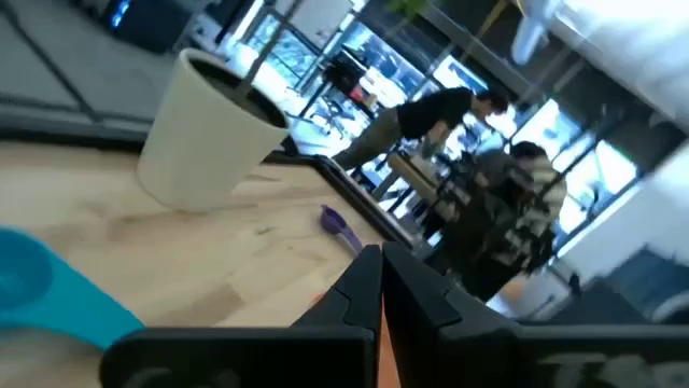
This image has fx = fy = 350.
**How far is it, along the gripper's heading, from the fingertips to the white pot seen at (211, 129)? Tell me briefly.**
0.240 m from the fingertips.

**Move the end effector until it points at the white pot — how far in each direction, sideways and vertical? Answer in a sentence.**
0.142 m left and 0.003 m up should do it.

